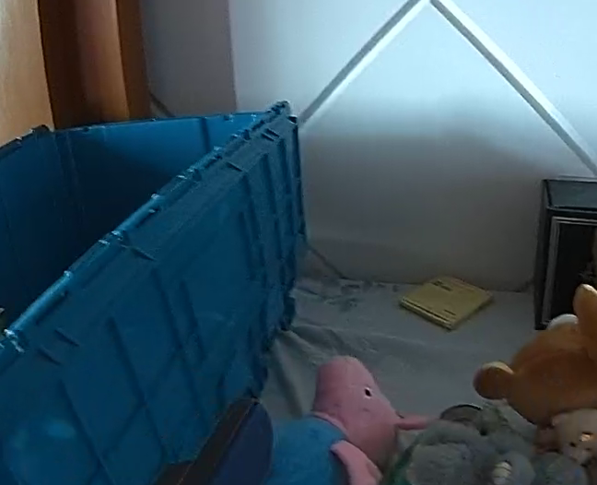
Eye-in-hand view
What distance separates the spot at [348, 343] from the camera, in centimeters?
The depth is 73.7 cm.
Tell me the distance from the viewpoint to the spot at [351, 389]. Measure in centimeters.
It's about 52.8 cm away.
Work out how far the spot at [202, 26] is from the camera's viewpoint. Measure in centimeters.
83.2 cm or so.
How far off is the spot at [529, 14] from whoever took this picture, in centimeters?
Roughly 66.2 cm from the viewpoint.
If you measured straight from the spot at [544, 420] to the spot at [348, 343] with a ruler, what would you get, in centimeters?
Around 31.4 cm, point to point.
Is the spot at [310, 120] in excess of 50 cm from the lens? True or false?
true
